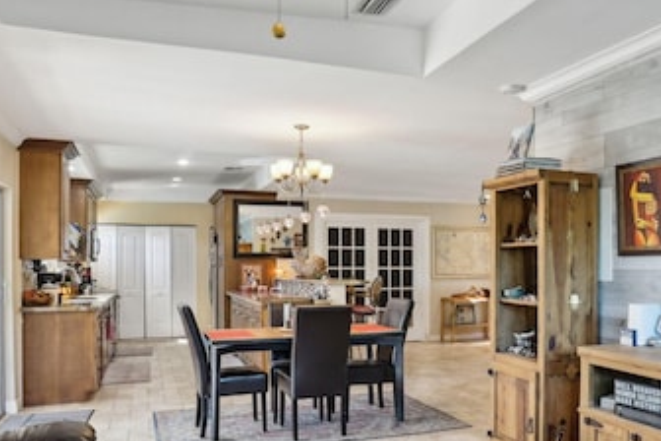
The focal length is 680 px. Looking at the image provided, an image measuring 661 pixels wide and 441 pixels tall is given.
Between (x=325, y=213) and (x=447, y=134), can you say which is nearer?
(x=447, y=134)

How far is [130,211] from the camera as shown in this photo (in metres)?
12.2

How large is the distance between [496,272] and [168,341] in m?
8.86

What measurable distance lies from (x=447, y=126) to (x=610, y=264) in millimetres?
2524

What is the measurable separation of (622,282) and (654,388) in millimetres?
917

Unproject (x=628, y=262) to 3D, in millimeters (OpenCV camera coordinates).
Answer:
(1571, 219, 3402)

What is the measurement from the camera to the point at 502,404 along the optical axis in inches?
154

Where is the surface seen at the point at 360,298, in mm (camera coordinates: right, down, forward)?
(496, 1206, 10568)

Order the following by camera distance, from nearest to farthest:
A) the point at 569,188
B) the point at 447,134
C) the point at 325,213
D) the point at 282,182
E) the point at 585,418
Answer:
the point at 585,418 < the point at 569,188 < the point at 447,134 < the point at 282,182 < the point at 325,213

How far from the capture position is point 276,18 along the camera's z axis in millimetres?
4031

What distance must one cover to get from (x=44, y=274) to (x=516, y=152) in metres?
5.93

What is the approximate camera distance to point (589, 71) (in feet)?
12.3

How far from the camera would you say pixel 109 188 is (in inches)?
454

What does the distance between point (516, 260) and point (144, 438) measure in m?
3.04

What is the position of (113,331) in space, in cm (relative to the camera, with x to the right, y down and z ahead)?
(-299, 158, 1014)

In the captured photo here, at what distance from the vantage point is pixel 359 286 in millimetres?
10224

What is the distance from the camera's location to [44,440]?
9.33ft

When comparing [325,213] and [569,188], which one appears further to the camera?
[325,213]

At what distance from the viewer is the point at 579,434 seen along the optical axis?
326 centimetres

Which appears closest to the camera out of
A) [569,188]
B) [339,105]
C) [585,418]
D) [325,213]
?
[585,418]

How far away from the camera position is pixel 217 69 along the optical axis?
4.32m

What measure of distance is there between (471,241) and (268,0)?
8.26 m
